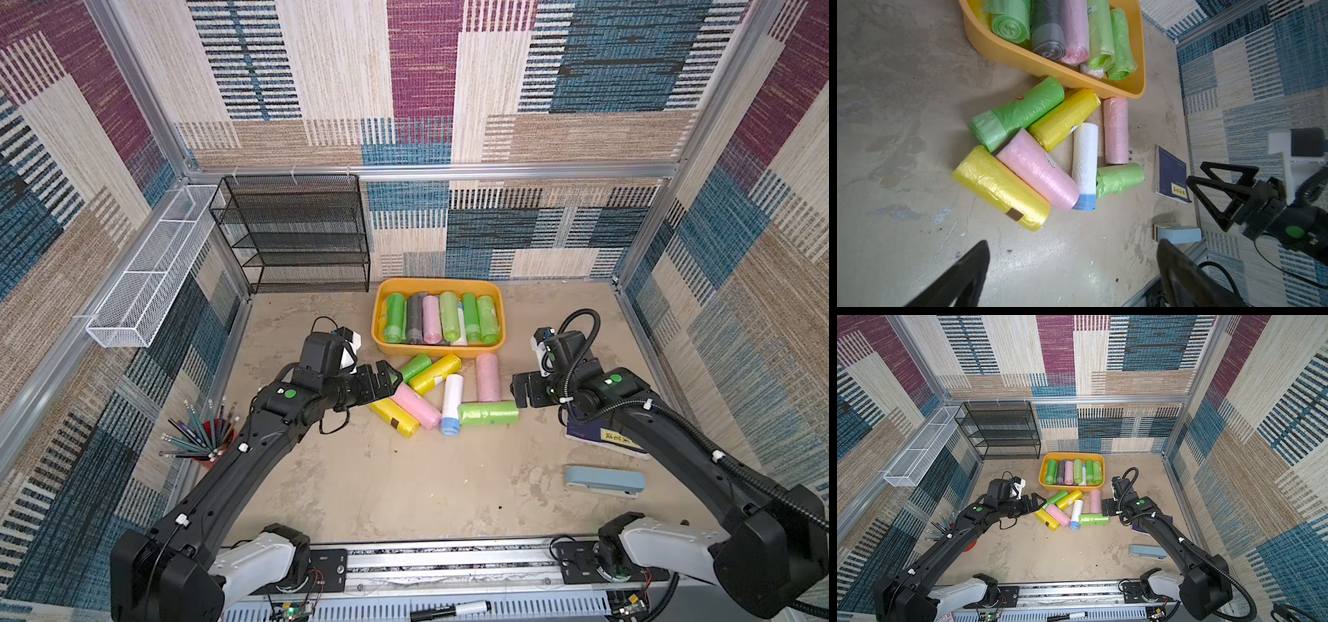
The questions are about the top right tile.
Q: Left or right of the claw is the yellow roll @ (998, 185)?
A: Easy: left.
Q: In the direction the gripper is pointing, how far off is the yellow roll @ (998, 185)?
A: 10.4 cm forward.
